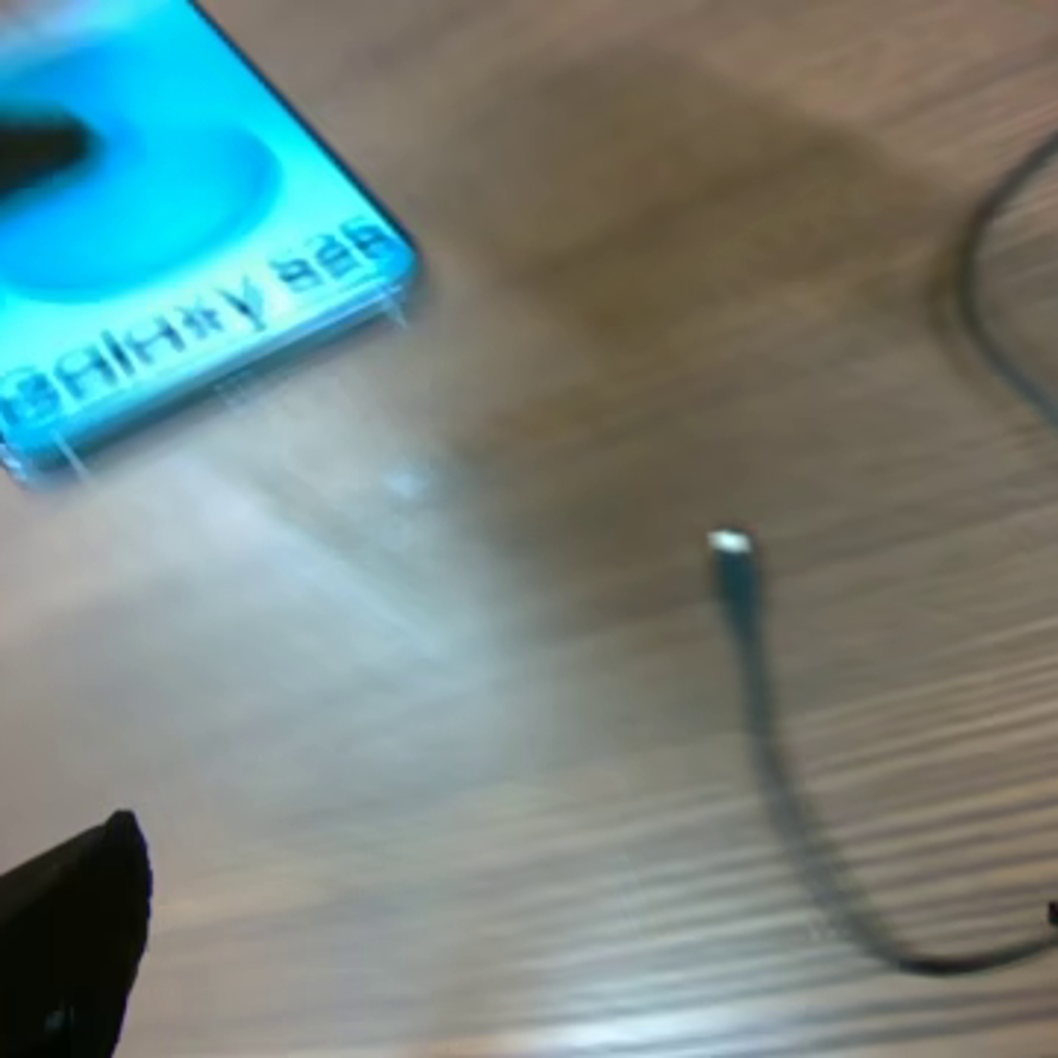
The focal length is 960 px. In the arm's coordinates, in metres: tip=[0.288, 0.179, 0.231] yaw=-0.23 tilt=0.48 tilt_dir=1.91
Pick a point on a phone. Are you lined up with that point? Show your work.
Phone: pixel (210, 248)
Going straight down, the gripper lands at: (802, 608)
Gap right in the image ≈ -0.081 m
Gap up in the image ≈ 0.078 m
Image right, in the arm's axes = (cos(yaw), sin(yaw)) = (cos(-0.23), sin(-0.23)) = (0.974, -0.228)
Image up, in the arm's axes = (-sin(yaw), cos(yaw)) = (0.228, 0.974)
Move = gap right × image right + gap up × image up = -0.081 × (0.974, -0.228) + 0.078 × (0.228, 0.974) = (-0.061, 0.094) m
Target = tip + move = (0.288, 0.179) + (-0.061, 0.094) = (0.227, 0.273) m
Distance to move = √((-0.061)² + 0.094²) = 0.112 m
Lined up (within 0.02 m)? 0.112 ≥ 0.02, so no
